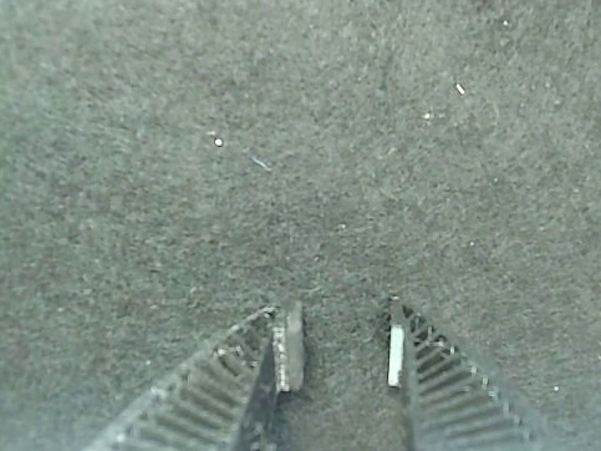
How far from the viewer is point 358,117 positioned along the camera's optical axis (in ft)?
0.43

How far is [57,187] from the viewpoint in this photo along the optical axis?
0.13 metres

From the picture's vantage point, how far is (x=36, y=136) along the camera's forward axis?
0.410 feet

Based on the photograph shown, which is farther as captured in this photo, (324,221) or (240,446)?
(324,221)

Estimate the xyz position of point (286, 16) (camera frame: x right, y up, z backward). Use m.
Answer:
(-0.003, 0.047, -0.128)

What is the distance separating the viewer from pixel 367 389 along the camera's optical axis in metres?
0.14

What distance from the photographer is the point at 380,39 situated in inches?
5.12

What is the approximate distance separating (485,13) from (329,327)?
8.2 cm

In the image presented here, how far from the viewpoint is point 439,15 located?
5.14 inches

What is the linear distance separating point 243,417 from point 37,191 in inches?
2.65

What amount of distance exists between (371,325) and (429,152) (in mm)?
43

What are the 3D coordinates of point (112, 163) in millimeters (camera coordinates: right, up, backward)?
(-41, 14, -127)

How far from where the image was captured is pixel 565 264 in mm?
136

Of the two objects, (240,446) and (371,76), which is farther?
(371,76)

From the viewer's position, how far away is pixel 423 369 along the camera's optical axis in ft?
0.36

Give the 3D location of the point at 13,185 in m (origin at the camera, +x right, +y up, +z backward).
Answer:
(-0.062, 0.009, -0.125)

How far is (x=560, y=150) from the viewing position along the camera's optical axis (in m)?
0.14

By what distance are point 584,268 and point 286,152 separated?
7.8cm

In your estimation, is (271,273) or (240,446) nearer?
(240,446)

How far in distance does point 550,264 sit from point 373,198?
0.153 feet

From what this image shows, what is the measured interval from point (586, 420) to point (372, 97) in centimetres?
9.5
